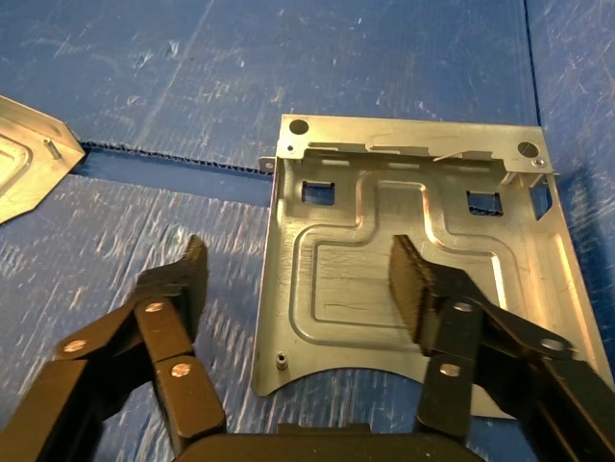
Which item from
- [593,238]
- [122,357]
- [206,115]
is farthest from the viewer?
[206,115]

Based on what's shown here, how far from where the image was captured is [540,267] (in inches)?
6.84

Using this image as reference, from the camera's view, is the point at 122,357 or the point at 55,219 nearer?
the point at 122,357

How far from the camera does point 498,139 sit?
0.593 ft

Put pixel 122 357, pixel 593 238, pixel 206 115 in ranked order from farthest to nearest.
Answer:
pixel 206 115 → pixel 593 238 → pixel 122 357

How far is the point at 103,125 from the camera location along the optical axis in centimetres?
21.0

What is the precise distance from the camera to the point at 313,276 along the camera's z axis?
0.170 metres

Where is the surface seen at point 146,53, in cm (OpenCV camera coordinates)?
(-9.5, -10.5, 24.1)

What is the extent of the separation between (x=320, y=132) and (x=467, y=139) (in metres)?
0.061

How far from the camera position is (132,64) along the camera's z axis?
23.5cm

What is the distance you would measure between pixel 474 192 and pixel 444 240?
29 mm

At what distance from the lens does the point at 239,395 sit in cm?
14.7

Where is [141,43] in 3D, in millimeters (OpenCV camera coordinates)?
(-100, -113, 245)

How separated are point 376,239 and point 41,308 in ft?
0.459

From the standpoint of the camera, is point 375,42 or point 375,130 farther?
point 375,42

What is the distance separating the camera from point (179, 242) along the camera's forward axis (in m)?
0.177

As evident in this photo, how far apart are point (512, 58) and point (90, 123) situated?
240 mm

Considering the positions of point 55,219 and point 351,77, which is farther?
point 351,77

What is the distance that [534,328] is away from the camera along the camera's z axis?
110mm

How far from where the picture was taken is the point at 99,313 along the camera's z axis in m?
0.159

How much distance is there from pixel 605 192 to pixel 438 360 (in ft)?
0.410

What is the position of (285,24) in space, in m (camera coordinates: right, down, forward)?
(-0.014, -0.128, 0.261)

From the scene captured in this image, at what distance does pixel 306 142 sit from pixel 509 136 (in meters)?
0.085
